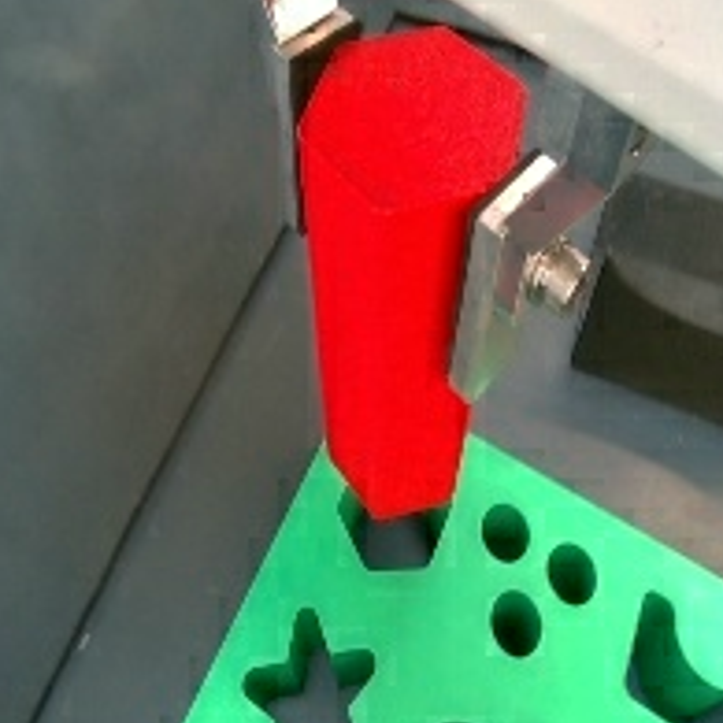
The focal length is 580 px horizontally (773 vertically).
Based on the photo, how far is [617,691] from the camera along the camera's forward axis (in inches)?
9.24

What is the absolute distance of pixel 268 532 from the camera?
1.064 feet

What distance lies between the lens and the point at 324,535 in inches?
10.61

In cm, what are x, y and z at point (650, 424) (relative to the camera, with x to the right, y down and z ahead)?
(17.2, 2.8, 34.5)

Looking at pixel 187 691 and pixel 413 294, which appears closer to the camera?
pixel 413 294

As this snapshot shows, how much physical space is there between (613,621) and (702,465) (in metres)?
0.13

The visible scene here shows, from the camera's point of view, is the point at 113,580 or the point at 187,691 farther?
the point at 113,580

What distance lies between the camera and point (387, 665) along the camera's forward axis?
24.3 cm

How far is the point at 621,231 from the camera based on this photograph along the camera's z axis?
393mm

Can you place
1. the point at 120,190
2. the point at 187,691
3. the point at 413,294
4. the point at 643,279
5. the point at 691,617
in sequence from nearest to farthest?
the point at 413,294 → the point at 691,617 → the point at 187,691 → the point at 120,190 → the point at 643,279

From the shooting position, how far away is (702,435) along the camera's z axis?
341 millimetres

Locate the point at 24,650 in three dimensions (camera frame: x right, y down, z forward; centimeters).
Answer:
(-16.8, 10.8, 28.0)

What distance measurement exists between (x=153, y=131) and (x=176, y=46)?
0.159 feet

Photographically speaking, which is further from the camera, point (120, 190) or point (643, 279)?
point (643, 279)

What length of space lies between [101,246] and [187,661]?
17.8 centimetres

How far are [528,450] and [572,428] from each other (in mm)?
30

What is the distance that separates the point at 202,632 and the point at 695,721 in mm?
246

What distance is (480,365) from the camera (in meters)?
0.13

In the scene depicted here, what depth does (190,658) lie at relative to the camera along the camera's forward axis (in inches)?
11.62

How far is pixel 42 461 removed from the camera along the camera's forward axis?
29.5cm

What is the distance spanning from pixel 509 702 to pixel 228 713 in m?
0.12

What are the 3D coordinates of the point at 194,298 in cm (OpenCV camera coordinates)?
(-10.4, -2.9, 36.4)

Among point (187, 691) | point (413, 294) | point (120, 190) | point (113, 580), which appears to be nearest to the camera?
point (413, 294)
